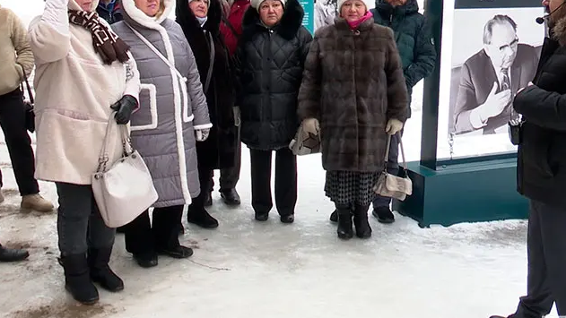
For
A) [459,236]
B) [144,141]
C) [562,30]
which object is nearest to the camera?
[562,30]

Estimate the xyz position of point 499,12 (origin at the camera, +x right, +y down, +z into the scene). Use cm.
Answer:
(153, -104, 443)

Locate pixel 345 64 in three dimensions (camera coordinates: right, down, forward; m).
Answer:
(0.40, -0.60, 3.94)

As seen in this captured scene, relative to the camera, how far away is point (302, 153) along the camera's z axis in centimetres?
427

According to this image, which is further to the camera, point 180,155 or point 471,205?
point 471,205

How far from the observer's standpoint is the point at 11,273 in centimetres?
367

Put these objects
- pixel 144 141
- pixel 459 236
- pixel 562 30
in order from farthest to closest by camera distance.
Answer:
pixel 459 236 > pixel 144 141 > pixel 562 30

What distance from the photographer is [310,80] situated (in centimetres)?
409

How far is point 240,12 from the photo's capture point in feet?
14.6

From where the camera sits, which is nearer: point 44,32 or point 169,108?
point 44,32

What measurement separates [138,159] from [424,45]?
2197mm

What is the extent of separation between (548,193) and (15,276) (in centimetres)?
291

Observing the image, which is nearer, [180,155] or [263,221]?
[180,155]

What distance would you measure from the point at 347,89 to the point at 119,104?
1544 millimetres

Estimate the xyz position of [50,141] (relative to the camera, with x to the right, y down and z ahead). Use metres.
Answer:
(-1.12, -0.09, 2.97)

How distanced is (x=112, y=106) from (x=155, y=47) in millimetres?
483

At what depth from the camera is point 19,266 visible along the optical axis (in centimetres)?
377

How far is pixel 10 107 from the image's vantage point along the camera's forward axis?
4396mm

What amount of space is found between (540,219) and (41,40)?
2.33 m

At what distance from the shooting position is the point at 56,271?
3691mm

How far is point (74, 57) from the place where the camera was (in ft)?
9.60

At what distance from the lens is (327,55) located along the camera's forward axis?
3.99 metres

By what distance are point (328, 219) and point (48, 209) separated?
211cm
